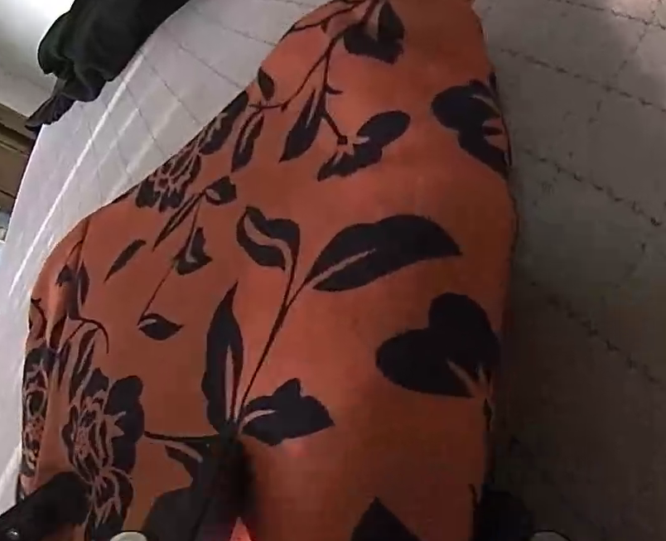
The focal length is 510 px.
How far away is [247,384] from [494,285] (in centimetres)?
6.1

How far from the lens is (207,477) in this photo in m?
0.09

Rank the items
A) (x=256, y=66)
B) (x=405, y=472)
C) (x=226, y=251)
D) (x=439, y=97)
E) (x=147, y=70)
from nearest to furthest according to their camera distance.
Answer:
1. (x=405, y=472)
2. (x=439, y=97)
3. (x=226, y=251)
4. (x=256, y=66)
5. (x=147, y=70)

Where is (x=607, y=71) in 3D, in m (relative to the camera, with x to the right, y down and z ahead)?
(0.088, -0.066, 0.138)

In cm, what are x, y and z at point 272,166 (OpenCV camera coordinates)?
(-1.8, -3.2, 15.4)

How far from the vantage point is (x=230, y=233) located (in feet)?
0.51

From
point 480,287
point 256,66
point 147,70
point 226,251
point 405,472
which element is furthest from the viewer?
point 147,70

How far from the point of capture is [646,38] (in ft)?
0.43

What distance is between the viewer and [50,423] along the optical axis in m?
0.19

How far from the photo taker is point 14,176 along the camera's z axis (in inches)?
40.09

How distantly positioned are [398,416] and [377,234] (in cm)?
4.1

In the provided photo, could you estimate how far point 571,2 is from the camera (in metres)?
0.16

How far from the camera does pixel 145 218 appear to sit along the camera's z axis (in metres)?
0.20

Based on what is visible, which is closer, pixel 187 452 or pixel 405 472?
pixel 405 472

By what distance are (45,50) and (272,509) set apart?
70.1cm

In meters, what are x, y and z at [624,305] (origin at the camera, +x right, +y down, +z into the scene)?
(0.072, 0.007, 0.111)

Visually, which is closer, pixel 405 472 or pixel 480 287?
pixel 405 472

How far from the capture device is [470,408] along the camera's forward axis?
8.9 cm

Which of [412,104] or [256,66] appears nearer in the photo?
[412,104]

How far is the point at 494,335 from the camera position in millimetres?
100

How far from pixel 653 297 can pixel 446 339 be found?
0.190 ft

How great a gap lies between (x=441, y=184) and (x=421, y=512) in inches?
2.74
